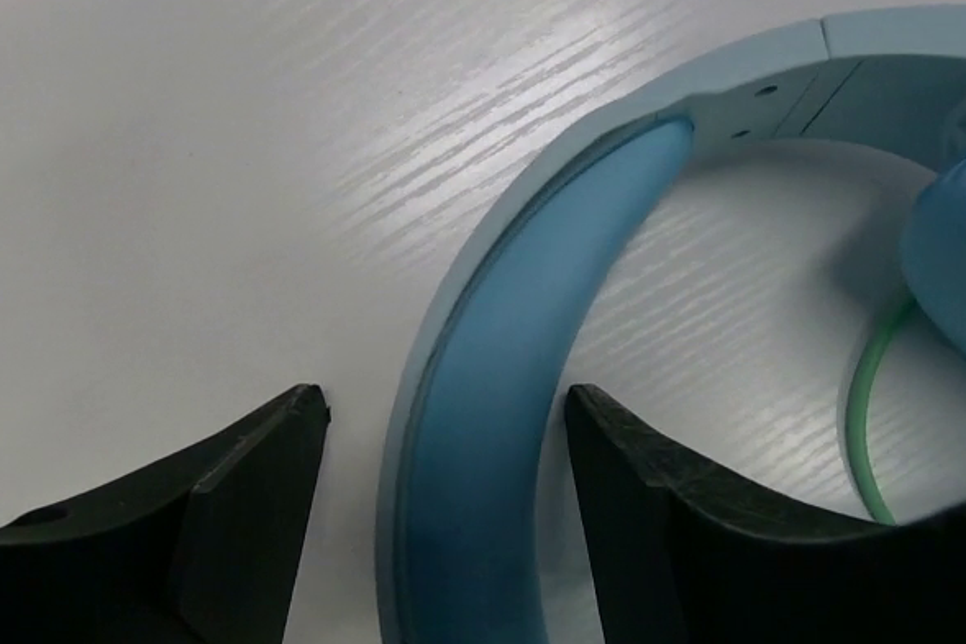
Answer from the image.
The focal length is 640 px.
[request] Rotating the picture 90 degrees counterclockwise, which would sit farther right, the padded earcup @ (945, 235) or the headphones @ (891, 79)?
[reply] the padded earcup
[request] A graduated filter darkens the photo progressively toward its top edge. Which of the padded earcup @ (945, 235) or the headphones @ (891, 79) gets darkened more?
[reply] the headphones
